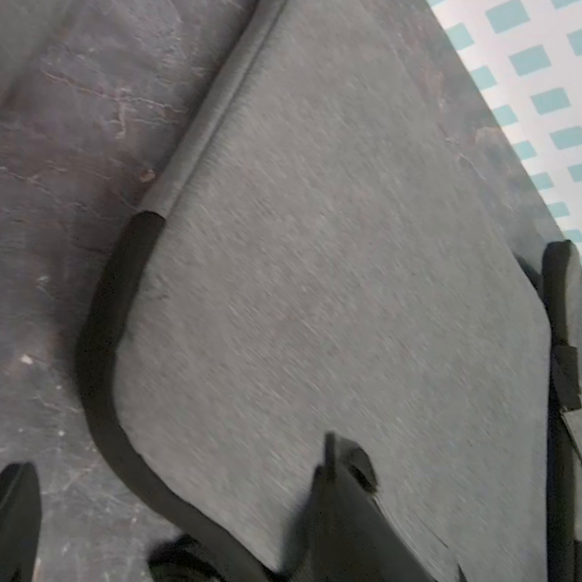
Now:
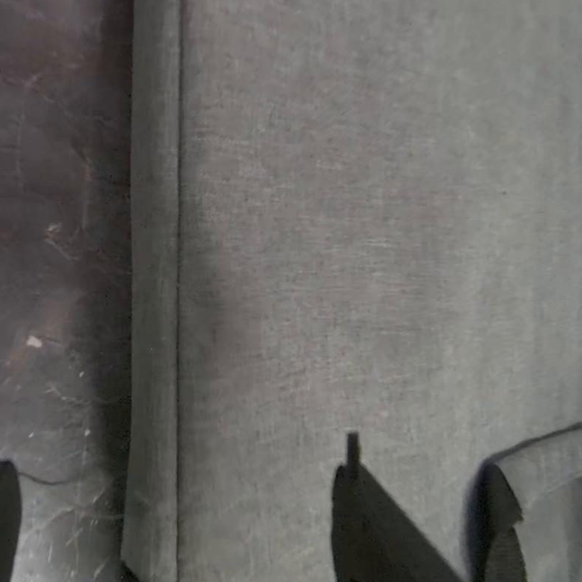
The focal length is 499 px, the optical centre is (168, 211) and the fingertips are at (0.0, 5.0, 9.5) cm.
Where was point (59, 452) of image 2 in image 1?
[40, 446]
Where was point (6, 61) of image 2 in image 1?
[18, 165]
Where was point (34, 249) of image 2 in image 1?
[30, 293]
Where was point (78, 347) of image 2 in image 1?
[57, 366]
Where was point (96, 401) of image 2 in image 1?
[69, 410]
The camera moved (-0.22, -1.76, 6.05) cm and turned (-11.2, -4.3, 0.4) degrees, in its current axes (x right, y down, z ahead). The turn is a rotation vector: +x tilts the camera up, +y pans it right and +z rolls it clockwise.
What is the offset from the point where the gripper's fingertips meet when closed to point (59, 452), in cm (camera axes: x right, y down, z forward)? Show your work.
Same point in image 1: (40, 446)
Lens distortion: small
With the camera's turn undone = (40, 446) rotated by (11.2, 4.3, -0.4) degrees = (88, 334)
Shift in y = 334 - 452 = -118 px
Pixels from centre = 334 - 211 = 123 px
Depth = (focal length * move down - pixels from centre * move ahead) / shift = (499 * (-1.76) - 123 * 6.05) / (-118) = (-878.24 - 744.15) / (-118) = -1622.39 / (-118) = 13.7 cm
Right of the camera: about -3.0 cm
Down from the camera: about 6.2 cm
Offset = (right, down, depth) - fingertips = (-3.0, 6.2, 13.7) - (0.0, 5.0, 9.5) = (-3.0, 1.2, 4.2) cm
Would the fingertips close on that exact spot? no
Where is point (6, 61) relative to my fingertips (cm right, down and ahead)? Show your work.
Same point in image 1: (18, 165)
Lens distortion: small
With the camera's turn undone = (18, 165) rotated by (11.2, 4.3, -0.4) degrees = (53, 66)
Shift in x = 53 - 6 = 47 px
Pixels from centre = 53 - 168 = -115 px
Depth = (focal length * move right - pixels from centre * move ahead) / shift = (499 * (-0.22) - (-115) * 6.05) / 47 = (-109.78 - (-695.75)) / 47 = 585.97 / 47 = 12.5 cm
Right of the camera: about -4.1 cm
Down from the camera: about -3.5 cm
Offset = (right, down, depth) - fingertips = (-4.1, -3.5, 12.5) - (0.0, 5.0, 9.5) = (-4.1, -8.5, 3.0) cm
Would the fingertips close on that exact spot? no
